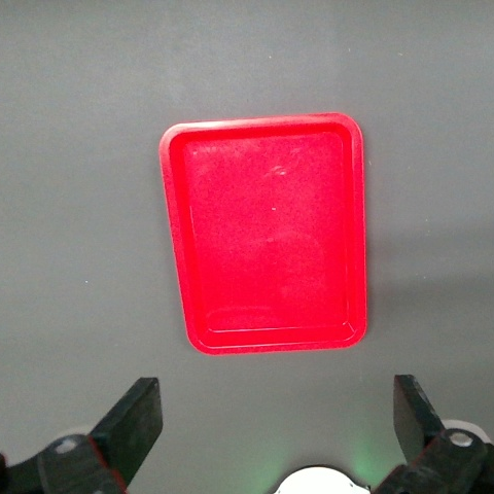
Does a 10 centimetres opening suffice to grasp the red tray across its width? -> No
